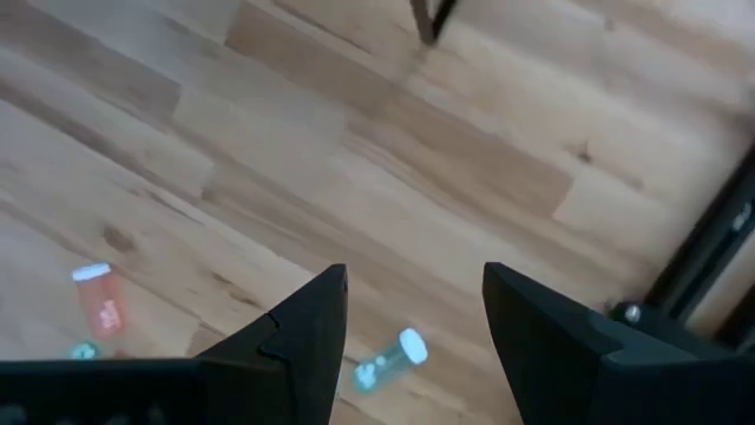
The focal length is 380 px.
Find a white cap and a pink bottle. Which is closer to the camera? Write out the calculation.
White cap: pixel (409, 338), depth ≈ 31.4 cm
Pink bottle: pixel (96, 279), depth ≈ 34.9 cm
Compare the depths: 31.4 < 34.9
Closer: white cap
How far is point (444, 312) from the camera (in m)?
0.309
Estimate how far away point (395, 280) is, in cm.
31.1
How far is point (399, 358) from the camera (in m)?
0.320
